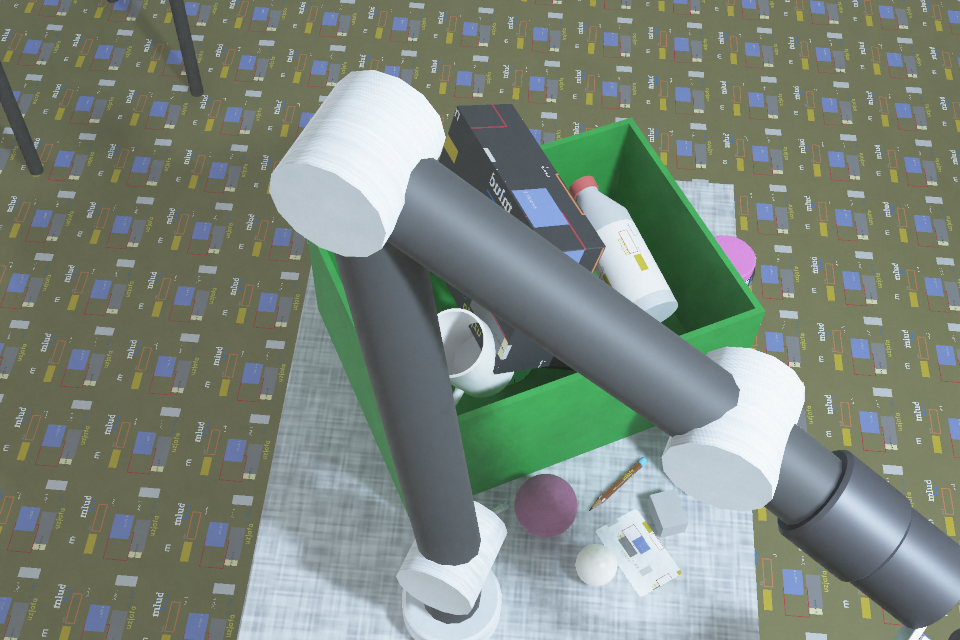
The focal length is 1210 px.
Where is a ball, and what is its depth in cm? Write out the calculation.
Position in the image: (545, 505)
Endpoints: (514, 506), (577, 506)
Apparent size = 577 − 514 = 63 px
True size ≈ 6.5 cm
Distance = focal length × true size / apparent size = 1210 × 6.5 / 63 = 124.8 cm
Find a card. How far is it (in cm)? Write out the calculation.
Position in the image: (638, 552)
Endpoints: (616, 520), (661, 585)
Apparent size = √((661 − 616)² + (585 − 520)²) = 79 px
True size ≈ 8.3 cm
Distance = focal length × true size / apparent size = 1210 × 8.3 / 79 = 127.1 cm
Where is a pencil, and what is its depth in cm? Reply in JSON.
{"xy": [619, 482], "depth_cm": 131.5}
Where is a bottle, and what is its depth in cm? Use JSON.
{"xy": [624, 252], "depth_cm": 128.1}
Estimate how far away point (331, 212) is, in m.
0.701
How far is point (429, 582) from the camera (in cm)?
108.7
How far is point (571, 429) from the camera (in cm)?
128.2
